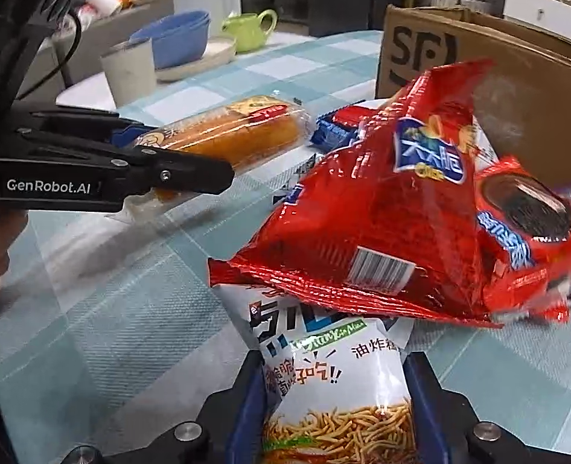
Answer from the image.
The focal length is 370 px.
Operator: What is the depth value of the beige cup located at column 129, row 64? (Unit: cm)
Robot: 57.2 cm
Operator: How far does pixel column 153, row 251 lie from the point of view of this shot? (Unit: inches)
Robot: 9.9 in
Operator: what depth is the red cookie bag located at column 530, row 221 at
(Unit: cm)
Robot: 14.2 cm
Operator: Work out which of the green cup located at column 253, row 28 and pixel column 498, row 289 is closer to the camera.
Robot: pixel column 498, row 289
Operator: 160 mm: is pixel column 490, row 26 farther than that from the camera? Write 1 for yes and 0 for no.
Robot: 1
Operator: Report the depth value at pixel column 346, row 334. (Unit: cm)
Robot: 10.4 cm
